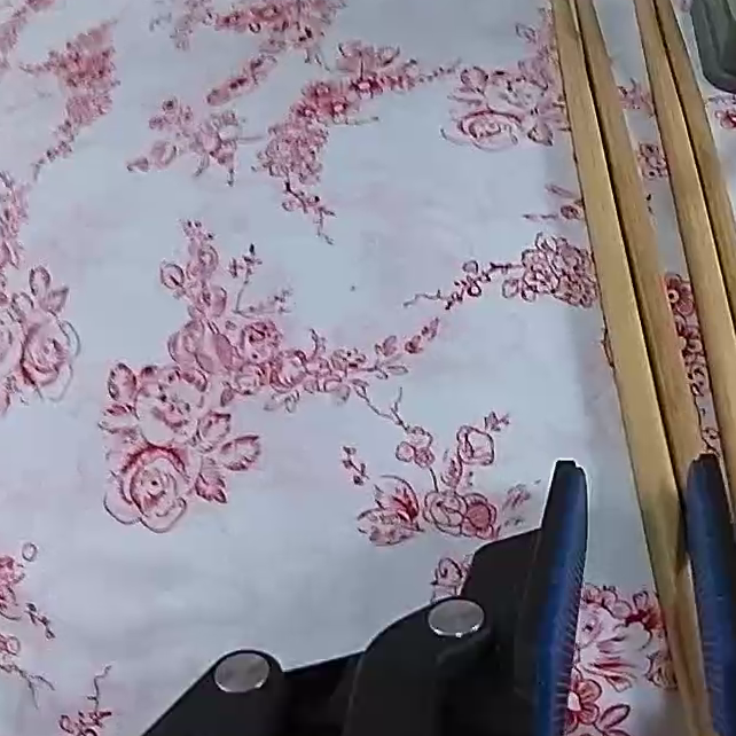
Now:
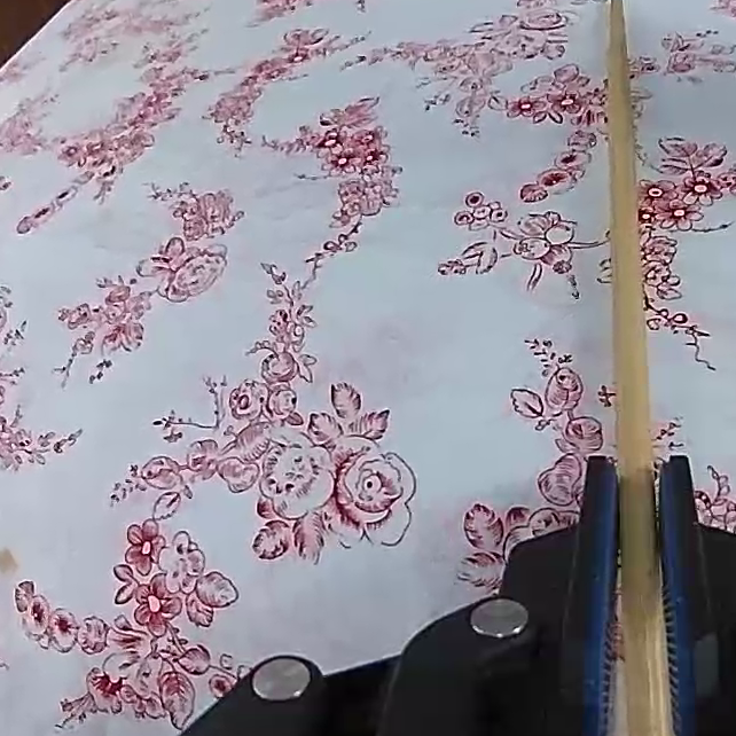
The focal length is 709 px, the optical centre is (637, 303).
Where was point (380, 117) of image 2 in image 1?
[113, 38]
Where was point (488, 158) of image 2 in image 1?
[190, 68]
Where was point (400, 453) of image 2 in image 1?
[71, 322]
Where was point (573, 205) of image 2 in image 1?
[248, 105]
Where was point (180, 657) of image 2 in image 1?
out of view
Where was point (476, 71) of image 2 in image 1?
out of view
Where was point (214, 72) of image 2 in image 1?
out of view
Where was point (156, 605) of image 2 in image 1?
out of view
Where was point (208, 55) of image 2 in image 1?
out of view
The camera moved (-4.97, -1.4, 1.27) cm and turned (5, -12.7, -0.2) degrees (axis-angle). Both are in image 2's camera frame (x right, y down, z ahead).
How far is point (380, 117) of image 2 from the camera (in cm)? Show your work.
Same point in image 1: (113, 38)
Lens distortion: too large to triangulate
Estimated depth ≈ 19.7 cm
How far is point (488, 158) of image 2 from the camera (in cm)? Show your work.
Same point in image 1: (190, 68)
Lens distortion: too large to triangulate
Estimated depth ≈ 18.6 cm
